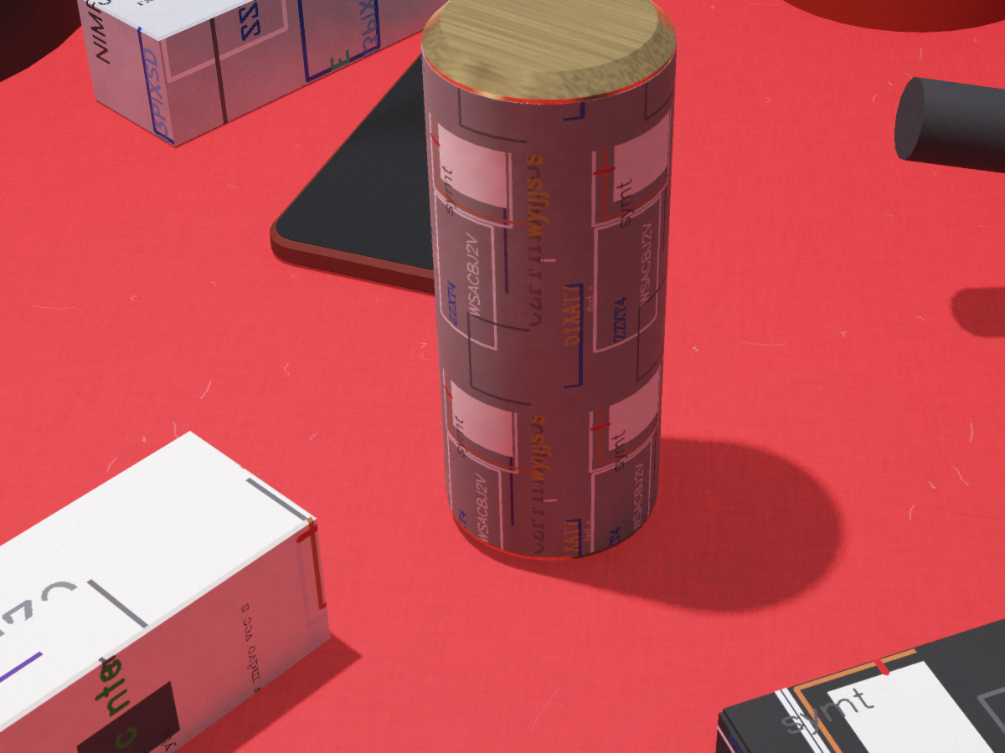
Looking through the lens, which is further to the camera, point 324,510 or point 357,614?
point 324,510

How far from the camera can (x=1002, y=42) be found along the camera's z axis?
25.24 inches

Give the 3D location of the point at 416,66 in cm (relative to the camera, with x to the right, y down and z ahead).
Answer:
(-2.9, -10.5, 62.0)

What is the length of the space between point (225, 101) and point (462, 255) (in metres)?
0.236

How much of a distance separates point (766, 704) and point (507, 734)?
0.191ft

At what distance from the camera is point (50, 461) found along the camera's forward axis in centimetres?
47.6

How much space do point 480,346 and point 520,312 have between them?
1.6 centimetres

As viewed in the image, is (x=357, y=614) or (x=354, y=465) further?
(x=354, y=465)

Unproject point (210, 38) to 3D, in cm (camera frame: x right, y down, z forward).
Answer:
(-9.4, -10.9, 58.7)

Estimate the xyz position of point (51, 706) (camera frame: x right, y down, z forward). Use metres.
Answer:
(-0.089, 0.065, 0.362)

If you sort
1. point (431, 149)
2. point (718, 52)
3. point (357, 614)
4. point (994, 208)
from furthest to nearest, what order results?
1. point (718, 52)
2. point (994, 208)
3. point (357, 614)
4. point (431, 149)

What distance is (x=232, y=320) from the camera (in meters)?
0.523

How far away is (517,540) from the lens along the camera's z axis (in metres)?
0.436

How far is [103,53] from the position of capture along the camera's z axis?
1.977 ft

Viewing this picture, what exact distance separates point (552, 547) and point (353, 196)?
16.6cm

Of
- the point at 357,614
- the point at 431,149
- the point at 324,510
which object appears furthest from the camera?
the point at 324,510

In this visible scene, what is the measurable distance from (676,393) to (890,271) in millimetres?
86

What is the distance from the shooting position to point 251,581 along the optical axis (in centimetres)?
39.3

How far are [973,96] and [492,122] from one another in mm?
162

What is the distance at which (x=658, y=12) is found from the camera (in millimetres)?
380

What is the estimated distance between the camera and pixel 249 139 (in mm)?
601

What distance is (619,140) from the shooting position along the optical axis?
1.212ft

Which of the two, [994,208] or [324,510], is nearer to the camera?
[324,510]
